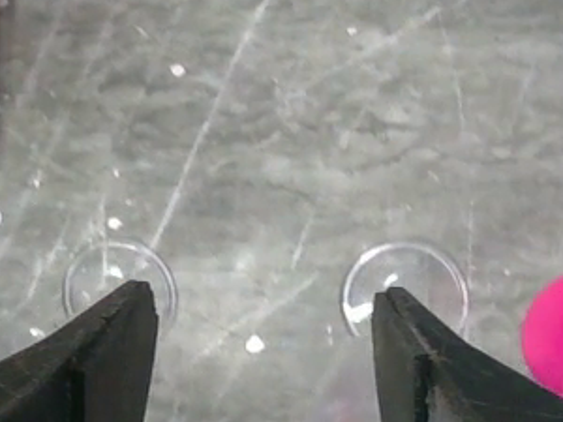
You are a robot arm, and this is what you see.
Camera-to-surface at (449, 248) range? In inches, please. Use a full sentence.
=> From where the picture was taken, the surface at (449, 248) is about 15.5 inches away.
Camera-to-surface at (314, 226) range? In inches, please. Use a full sentence.
=> From where the picture was taken, the surface at (314, 226) is about 16.0 inches away.
Camera-to-surface at (87, 150) range? In inches, please. Use a full sentence.
=> From where the picture was taken, the surface at (87, 150) is about 16.7 inches away.
Camera-to-surface at (15, 361) range? In inches, please. Use a full sentence.
=> From where the picture was taken, the surface at (15, 361) is about 4.0 inches away.
Camera-to-surface at (321, 312) range? In inches, please. Use a full sentence.
=> From where the picture was taken, the surface at (321, 312) is about 16.2 inches away.
Camera-to-surface at (419, 357) range? In inches, please. Use a full sentence.
=> From where the picture was taken, the surface at (419, 357) is about 4.0 inches away.
